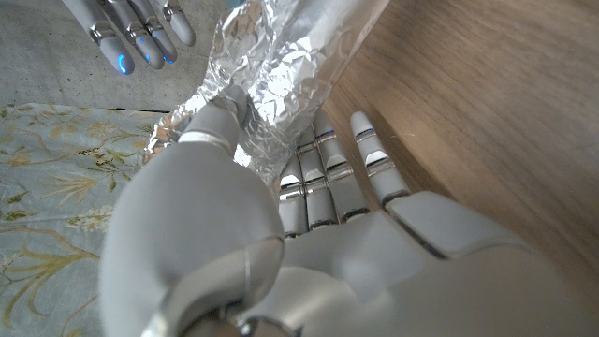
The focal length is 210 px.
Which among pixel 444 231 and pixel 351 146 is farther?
pixel 351 146

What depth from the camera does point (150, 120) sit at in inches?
31.21

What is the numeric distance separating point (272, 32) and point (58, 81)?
1058mm

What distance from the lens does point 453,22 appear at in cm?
16.2

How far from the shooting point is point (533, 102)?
0.417 ft

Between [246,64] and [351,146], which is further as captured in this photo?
[351,146]

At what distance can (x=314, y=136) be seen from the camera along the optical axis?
0.453 ft

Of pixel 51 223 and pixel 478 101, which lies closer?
pixel 478 101

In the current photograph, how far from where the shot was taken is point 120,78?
2.600 feet

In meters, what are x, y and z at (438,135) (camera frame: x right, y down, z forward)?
(0.118, -0.029, 0.171)

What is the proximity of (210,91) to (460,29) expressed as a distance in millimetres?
187

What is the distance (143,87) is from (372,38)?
3.099 ft

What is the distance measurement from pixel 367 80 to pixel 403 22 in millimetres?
55

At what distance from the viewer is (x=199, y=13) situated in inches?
29.27

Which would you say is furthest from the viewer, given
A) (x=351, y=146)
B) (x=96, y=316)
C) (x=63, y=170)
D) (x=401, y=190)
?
(x=63, y=170)

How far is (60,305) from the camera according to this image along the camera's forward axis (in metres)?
0.355

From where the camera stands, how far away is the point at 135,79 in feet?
2.661

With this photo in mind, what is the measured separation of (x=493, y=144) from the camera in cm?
14.3

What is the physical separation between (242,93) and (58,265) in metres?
0.541

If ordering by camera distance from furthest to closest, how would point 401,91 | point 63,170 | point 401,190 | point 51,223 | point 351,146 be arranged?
point 63,170
point 51,223
point 351,146
point 401,91
point 401,190

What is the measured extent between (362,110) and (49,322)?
1.844 ft

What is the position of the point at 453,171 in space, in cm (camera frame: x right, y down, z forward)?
(12.3, -0.2, 16.2)

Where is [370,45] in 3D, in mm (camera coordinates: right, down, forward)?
(82, -129, 227)
